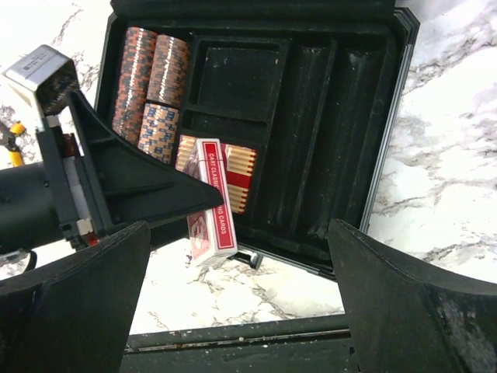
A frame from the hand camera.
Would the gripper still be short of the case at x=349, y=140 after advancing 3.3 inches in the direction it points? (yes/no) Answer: yes
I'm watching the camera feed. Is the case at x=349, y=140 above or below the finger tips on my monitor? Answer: In the image, the case at x=349, y=140 is above the finger tips.
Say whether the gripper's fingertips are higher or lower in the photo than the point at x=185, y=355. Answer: In the photo, the gripper's fingertips appear higher than the point at x=185, y=355.
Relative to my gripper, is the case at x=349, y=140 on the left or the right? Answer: Relative to my fingers, the case at x=349, y=140 is on my right.
